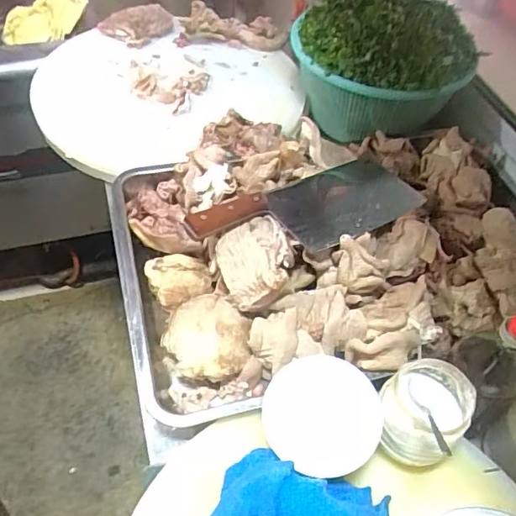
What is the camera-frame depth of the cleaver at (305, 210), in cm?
64.4
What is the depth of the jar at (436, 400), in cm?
50.0
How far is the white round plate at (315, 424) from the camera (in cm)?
49.0
